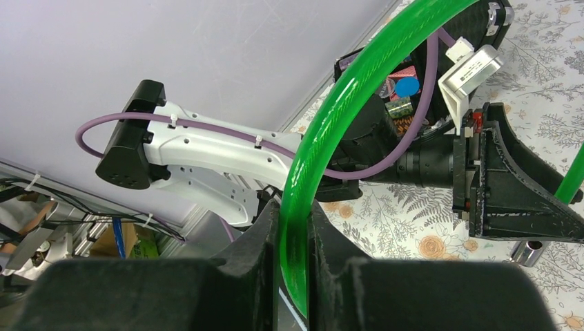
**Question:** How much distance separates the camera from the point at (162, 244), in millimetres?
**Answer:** It's 901mm away.

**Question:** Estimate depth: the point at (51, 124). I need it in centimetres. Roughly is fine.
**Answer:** Looks like 61cm.

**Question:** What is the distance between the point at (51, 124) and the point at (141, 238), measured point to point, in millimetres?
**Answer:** It comes to 366mm.

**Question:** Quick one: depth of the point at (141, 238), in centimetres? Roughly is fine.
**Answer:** About 82cm.

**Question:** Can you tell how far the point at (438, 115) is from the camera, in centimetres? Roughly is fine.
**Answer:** Maybe 54cm.

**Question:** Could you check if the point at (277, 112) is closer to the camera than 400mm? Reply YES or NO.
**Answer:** NO.

